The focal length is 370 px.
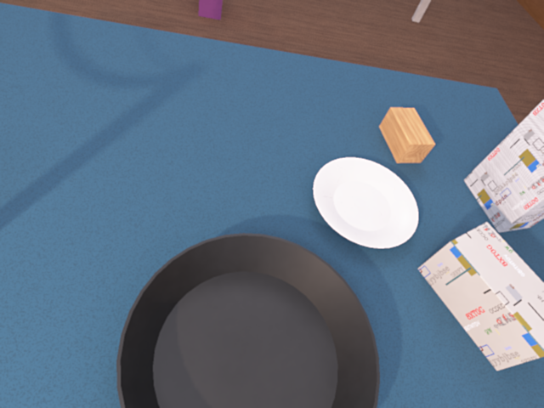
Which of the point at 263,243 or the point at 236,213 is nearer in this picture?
the point at 263,243

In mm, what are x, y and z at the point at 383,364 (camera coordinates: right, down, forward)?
(121, 173, 402)

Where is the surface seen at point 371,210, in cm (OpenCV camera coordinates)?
(13.9, 0.9, 51.8)

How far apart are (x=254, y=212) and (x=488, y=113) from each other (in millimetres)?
543

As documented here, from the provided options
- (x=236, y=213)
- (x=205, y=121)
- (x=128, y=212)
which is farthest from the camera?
(x=205, y=121)

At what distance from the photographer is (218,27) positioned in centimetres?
222.2

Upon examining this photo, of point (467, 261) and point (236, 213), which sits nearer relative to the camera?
point (467, 261)

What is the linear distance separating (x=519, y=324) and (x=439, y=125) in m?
0.398

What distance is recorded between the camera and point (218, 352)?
371 mm

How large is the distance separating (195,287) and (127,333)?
0.091 metres

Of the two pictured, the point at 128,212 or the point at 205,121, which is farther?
the point at 205,121

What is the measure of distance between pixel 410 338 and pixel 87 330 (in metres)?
0.345

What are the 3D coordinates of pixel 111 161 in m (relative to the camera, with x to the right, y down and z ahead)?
(-0.208, -0.056, 0.481)

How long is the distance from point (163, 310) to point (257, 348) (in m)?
0.103

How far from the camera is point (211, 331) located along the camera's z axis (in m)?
0.381

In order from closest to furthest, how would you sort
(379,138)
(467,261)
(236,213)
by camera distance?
(467,261)
(236,213)
(379,138)

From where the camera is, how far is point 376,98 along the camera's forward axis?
0.681 meters

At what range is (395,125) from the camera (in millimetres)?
588

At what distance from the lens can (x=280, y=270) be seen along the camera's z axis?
0.426 m

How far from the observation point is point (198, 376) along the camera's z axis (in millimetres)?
355

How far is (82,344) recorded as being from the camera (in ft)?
1.160

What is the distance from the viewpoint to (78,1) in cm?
208.7

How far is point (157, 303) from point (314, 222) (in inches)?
8.75
